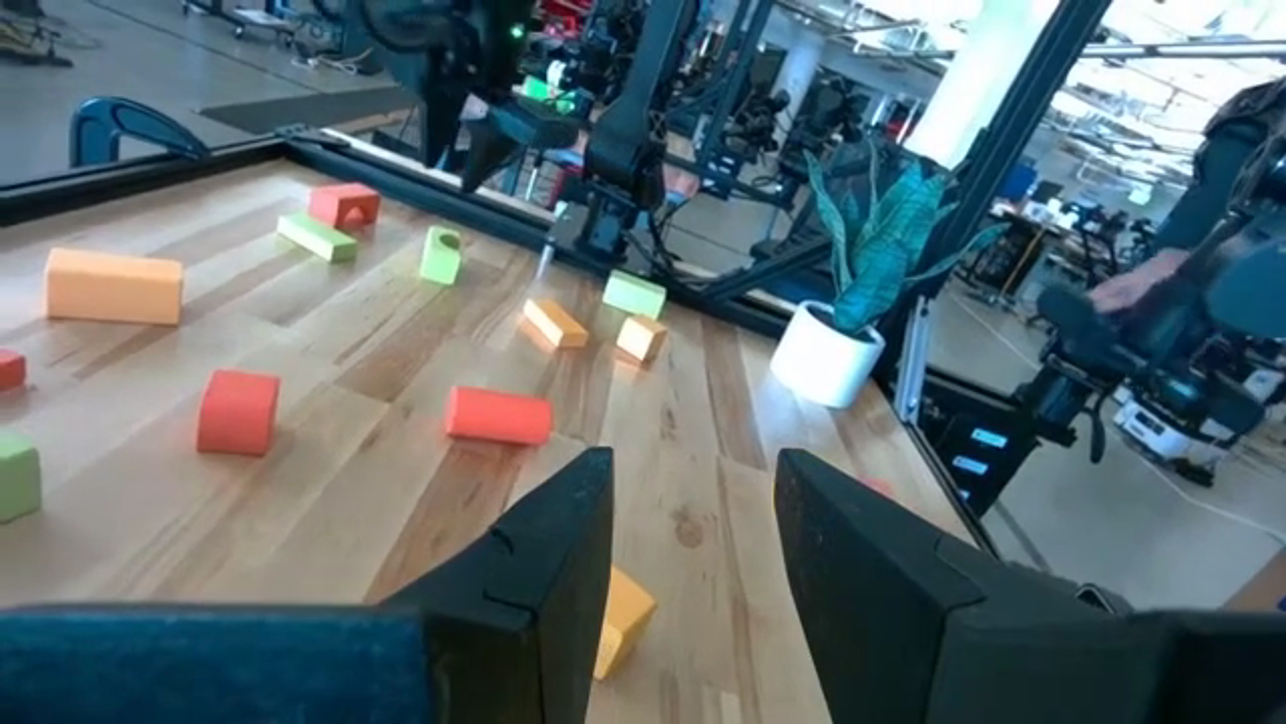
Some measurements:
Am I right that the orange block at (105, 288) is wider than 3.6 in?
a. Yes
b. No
b. No
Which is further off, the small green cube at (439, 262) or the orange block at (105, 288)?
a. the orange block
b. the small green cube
b. the small green cube
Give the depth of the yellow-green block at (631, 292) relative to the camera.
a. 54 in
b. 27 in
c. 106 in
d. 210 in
b. 27 in
